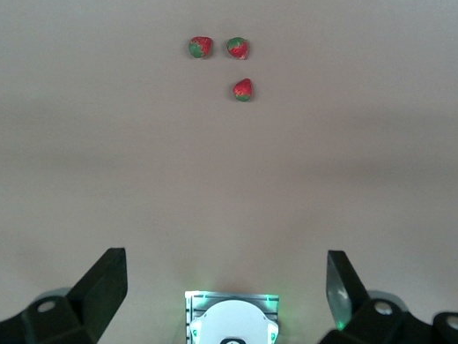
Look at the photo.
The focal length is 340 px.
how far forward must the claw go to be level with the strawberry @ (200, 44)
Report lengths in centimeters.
39 cm
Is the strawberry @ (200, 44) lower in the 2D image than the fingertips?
No
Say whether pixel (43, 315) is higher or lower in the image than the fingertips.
Lower
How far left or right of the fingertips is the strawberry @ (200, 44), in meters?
Left: 0.07 m
